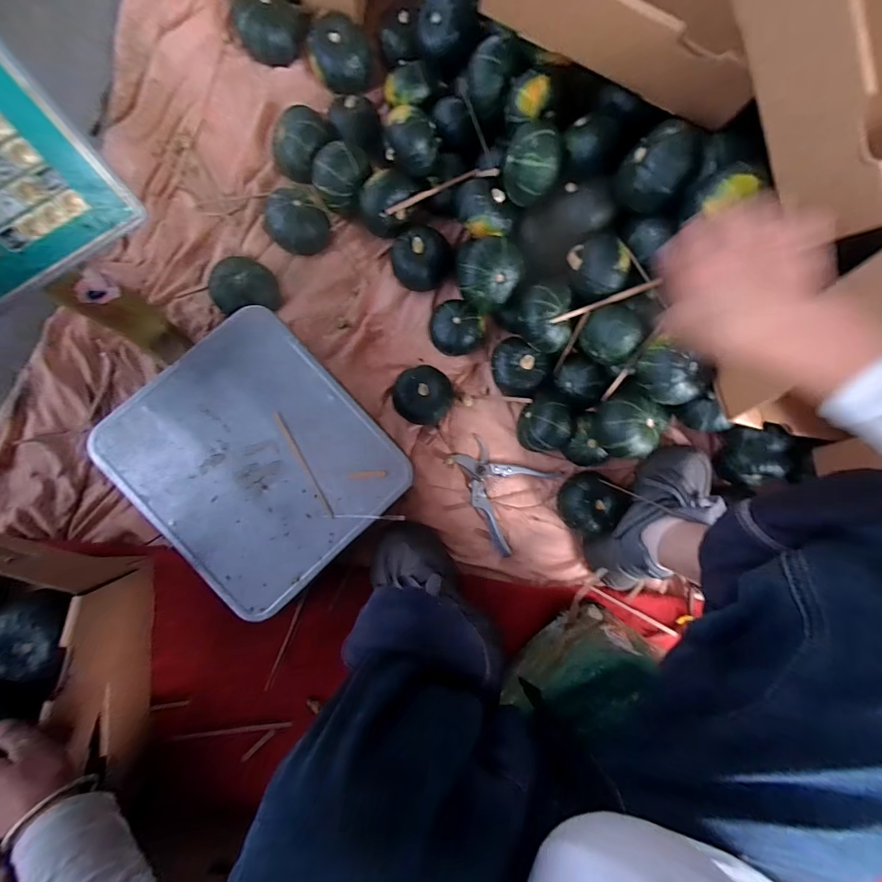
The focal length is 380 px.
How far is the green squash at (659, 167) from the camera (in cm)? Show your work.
Edges: (690, 124), (627, 211)
Real span ≈ 13.2 cm
Span in the image = √((690 - 627)² + (211 - 124)²) = 107 px
Depth = focal length × real span / span in the image = 380 × 13.2 / 107 = 46.9 cm
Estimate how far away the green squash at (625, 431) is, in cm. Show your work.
Edges: (594, 425), (664, 425)
Real span ≈ 10.3 cm
Span in the image = 664 - 594 = 70 px
Depth = focal length × real span / span in the image = 380 × 10.3 / 70 = 55.9 cm
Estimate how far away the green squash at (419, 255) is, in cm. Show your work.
Edges: (419, 225), (419, 292)
Real span ≈ 10.6 cm
Span in the image = 292 - 225 = 67 px
Depth = focal length × real span / span in the image = 380 × 10.6 / 67 = 60.1 cm
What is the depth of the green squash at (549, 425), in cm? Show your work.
Edges: (516, 425), (574, 425)
Real span ≈ 9.3 cm
Span in the image = 574 - 516 = 58 px
Depth = focal length × real span / span in the image = 380 × 9.3 / 58 = 60.9 cm
